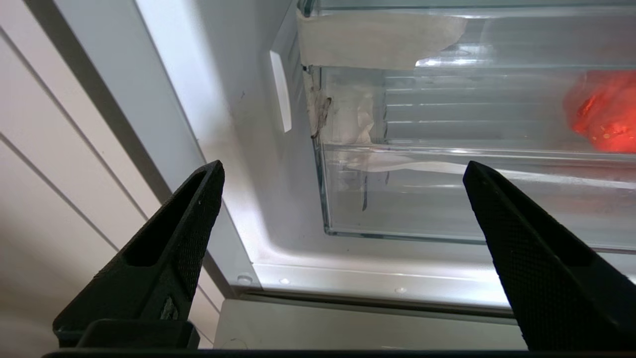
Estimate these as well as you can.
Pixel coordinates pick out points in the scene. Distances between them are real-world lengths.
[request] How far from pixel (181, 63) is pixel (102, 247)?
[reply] Approximately 246mm.
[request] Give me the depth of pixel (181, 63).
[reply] Close to 139mm.
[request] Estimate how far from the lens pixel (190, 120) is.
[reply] 162mm from the camera.
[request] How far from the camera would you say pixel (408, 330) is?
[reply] It's roughly 237mm from the lens.
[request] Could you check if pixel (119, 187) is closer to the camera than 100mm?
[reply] nope
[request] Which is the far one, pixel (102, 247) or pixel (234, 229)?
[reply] My answer is pixel (102, 247).
